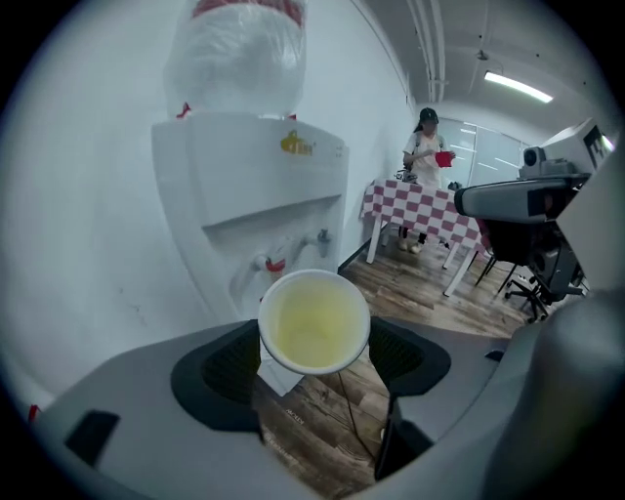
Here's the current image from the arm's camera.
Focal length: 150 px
### What depth does the camera see the person at, in centimetres? Digits only.
104.6

### What distance separates the point at (193, 201) from the camera, in centimetres? Digits only.
9.6

